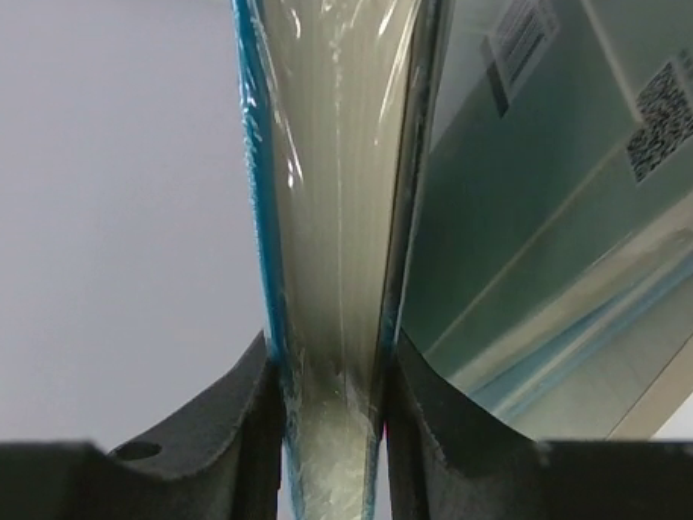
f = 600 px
Relative to pixel (429, 410), how far back does pixel (652, 217) sit?
A. 0.031 m
B. 0.066 m
C. 0.144 m
A. 0.031 m
Relative to pixel (414, 68), how far back does pixel (461, 209) sit?
A. 0.230 m
B. 0.071 m
C. 0.128 m
C. 0.128 m
Relative to pixel (525, 199), how far back does pixel (119, 135) sit?
A. 0.432 m
B. 0.221 m
A. 0.432 m
i need the depth for pixel (325, 108)
A. 0.079 m
B. 0.138 m
C. 0.045 m
D. 0.241 m
A. 0.079 m
So how far is pixel (525, 199) from pixel (429, 410)?
A. 0.093 m
B. 0.143 m
A. 0.093 m
Estimate the real-world distance between pixel (652, 217) and pixel (119, 135).
A. 0.574 m
B. 0.396 m
A. 0.574 m
